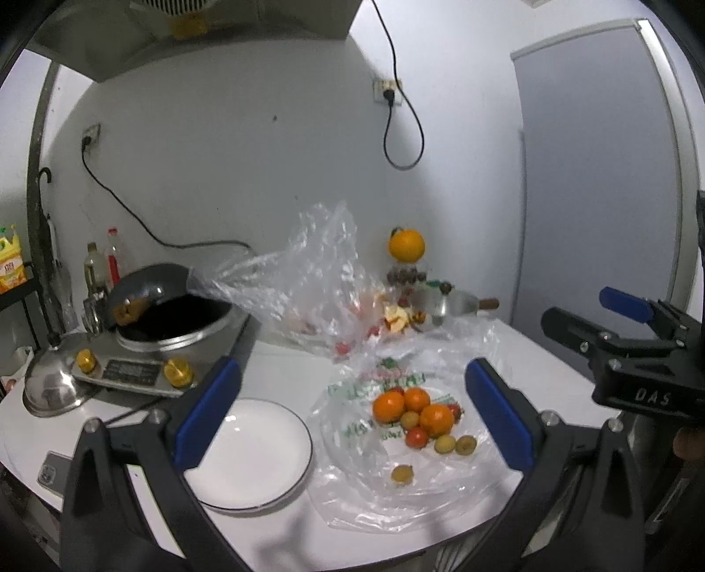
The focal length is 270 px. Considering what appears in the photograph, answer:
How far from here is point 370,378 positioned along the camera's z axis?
15.97 inches

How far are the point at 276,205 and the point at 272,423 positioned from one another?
0.57 metres

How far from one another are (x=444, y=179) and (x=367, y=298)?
20.40 inches

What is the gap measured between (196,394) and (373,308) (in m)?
0.47

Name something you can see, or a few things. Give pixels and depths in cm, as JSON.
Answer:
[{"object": "counter", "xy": [541, 351], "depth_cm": 45.7}, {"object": "white plate", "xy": [246, 454], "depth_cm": 26.6}]

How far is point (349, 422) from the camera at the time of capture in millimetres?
332

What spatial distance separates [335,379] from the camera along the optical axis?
40.6 cm

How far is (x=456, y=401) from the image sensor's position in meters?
0.36

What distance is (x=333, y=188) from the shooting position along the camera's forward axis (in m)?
0.73

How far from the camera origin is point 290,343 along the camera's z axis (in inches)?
21.66

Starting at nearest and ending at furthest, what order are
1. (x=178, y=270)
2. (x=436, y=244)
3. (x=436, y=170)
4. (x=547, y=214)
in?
(x=178, y=270)
(x=547, y=214)
(x=436, y=170)
(x=436, y=244)

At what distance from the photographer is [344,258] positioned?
519 millimetres

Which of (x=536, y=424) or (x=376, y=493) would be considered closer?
(x=536, y=424)

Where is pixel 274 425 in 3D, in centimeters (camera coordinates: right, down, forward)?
(-10.0, 18.5, 30.9)

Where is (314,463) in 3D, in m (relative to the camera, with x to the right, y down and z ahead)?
(-0.042, 0.211, 0.263)

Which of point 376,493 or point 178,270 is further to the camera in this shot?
point 178,270

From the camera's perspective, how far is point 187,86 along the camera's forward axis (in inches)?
21.00

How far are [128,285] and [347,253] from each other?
479 mm
